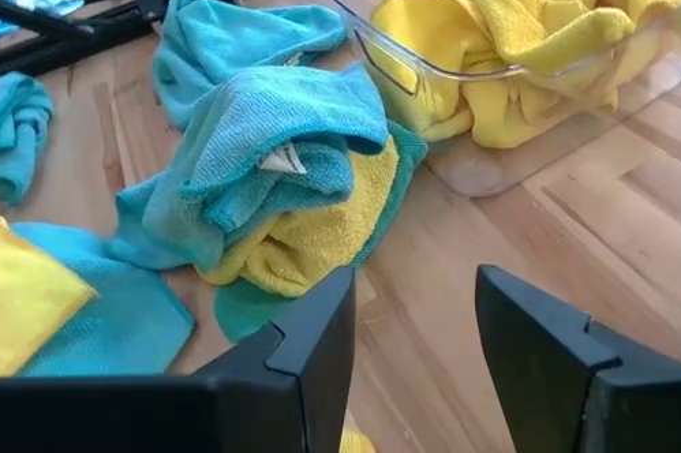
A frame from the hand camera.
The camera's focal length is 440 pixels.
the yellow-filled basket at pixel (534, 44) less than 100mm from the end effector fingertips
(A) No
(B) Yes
A
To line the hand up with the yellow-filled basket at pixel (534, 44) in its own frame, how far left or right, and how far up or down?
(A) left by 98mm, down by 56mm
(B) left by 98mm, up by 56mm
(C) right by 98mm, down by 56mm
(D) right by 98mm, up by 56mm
D
